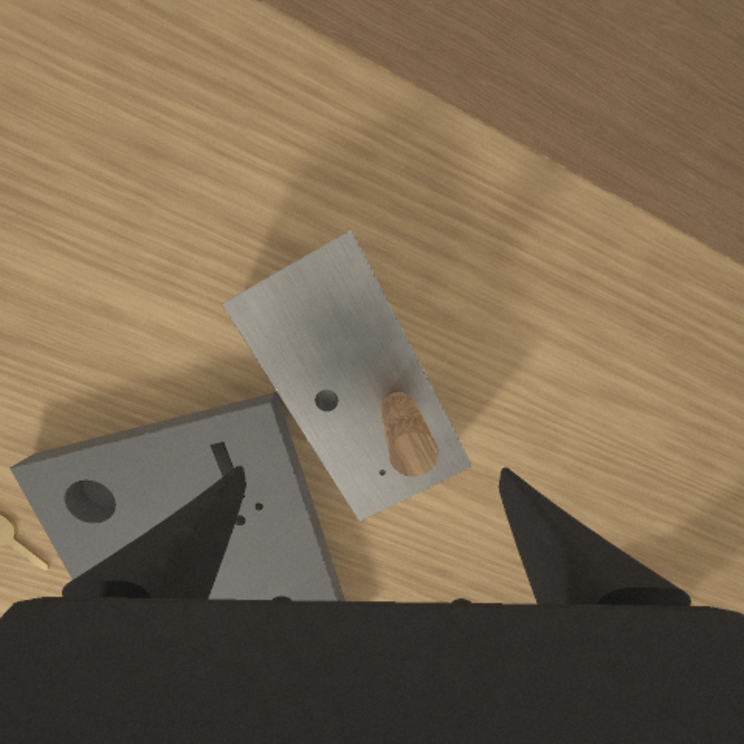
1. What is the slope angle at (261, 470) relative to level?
Approximately 0°.
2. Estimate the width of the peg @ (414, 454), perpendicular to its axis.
Approximately 2 centimetres.
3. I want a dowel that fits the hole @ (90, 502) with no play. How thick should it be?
Approximately 3 centimetres.
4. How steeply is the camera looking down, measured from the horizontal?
Approximately 75°.
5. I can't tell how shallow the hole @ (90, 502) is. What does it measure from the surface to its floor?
Approximately 2 centimetres.
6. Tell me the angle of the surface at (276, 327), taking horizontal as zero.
Approximately 0°.
